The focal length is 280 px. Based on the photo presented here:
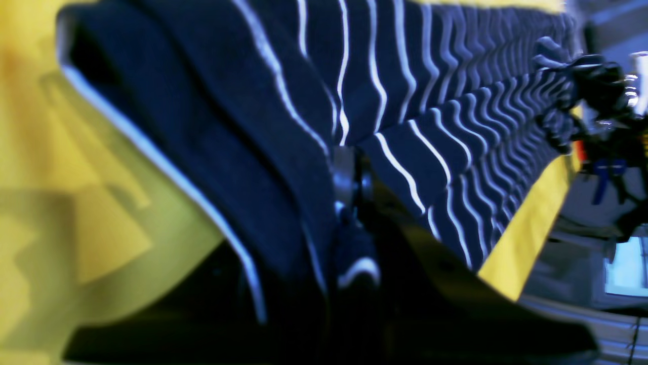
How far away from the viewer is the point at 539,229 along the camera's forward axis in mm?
365
